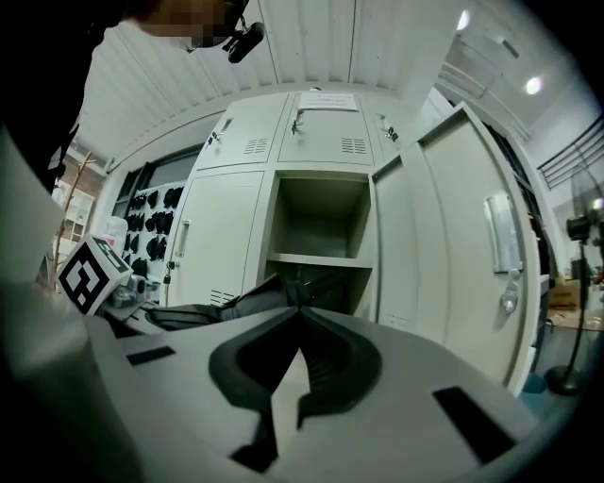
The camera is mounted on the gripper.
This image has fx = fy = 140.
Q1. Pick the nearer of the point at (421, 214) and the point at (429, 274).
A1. the point at (429, 274)

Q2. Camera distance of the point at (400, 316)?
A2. 7.8 in

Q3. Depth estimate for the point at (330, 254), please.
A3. 26.8 in

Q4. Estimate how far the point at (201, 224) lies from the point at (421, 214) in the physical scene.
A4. 19.3 in

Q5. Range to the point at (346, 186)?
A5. 15.9 in

